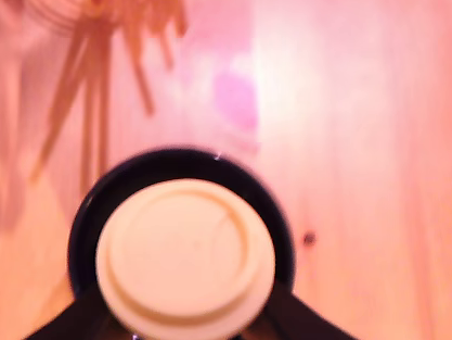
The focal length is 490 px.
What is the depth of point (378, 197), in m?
0.28
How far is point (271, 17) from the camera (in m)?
0.30
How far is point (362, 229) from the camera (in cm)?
27.9
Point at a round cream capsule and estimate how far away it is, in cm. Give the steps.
Pixel: (185, 263)
Endpoints: (118, 207), (251, 319)
Span in pixels = sqrt((251 - 118)^2 + (319 - 207)^2) = 174 px
Physical span ≈ 3.4 cm
Depth = focal length * physical span / span in pixels = 490 * 3.4 / 174 = 9.6 cm
